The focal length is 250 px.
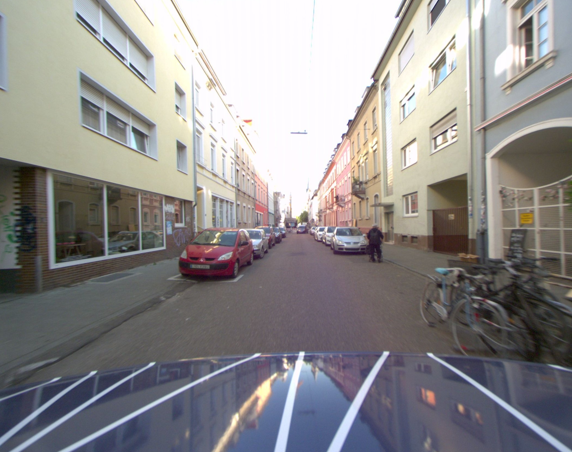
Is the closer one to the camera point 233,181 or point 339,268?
point 339,268

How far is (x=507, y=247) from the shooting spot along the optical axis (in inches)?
286

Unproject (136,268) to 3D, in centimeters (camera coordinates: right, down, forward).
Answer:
(-526, 153, 922)

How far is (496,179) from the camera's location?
7255 millimetres

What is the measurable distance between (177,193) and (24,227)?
6481 millimetres

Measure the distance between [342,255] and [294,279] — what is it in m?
6.41

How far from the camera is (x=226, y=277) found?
7.27 meters

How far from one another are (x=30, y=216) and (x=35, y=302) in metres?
1.88

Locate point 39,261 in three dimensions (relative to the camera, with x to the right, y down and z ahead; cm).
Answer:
(-547, 80, 596)

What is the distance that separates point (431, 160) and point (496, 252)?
5203mm

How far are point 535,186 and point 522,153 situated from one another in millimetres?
1204

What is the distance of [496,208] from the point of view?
721 cm

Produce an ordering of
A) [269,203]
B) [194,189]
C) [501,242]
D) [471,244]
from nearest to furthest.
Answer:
[501,242] < [471,244] < [194,189] < [269,203]

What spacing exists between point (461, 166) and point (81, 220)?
1672 cm

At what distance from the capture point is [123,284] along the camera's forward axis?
7326mm

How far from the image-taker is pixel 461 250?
926 centimetres

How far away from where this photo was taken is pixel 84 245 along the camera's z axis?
40.4 feet

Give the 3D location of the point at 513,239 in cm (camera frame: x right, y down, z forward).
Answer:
(664, 40, 679)

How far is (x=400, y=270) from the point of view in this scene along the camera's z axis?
8903 millimetres

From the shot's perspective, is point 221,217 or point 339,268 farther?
point 221,217

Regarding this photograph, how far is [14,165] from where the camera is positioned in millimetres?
5376

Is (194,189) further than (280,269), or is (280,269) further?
(194,189)

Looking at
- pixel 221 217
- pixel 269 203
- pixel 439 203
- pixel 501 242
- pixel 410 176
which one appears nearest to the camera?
pixel 501 242
